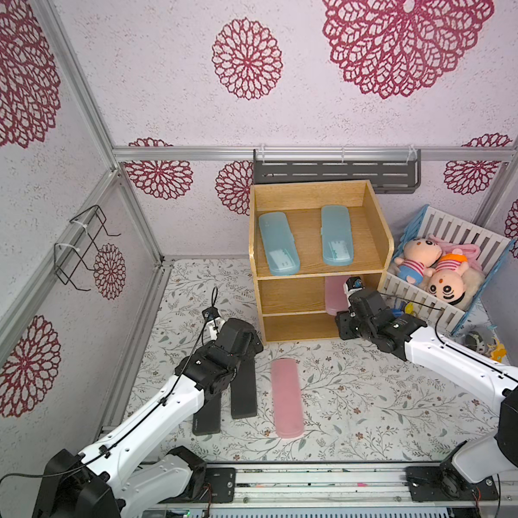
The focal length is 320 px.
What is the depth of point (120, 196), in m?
1.035
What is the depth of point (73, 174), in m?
0.815
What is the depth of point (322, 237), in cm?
81.3
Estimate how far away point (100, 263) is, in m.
0.925
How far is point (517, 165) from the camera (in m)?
0.961
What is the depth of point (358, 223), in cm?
87.6
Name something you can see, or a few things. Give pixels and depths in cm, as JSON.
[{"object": "white and blue crib basket", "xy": [443, 264], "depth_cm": 103.6}, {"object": "aluminium base rail", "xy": [304, 491], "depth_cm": 75.2}, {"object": "wooden three-tier shelf", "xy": [302, 236], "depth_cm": 84.0}, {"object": "pink plush pig doll", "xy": [420, 254], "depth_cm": 105.0}, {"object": "orange plush doll black hair", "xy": [451, 280], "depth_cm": 98.5}]
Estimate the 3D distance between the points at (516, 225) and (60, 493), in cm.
123.7
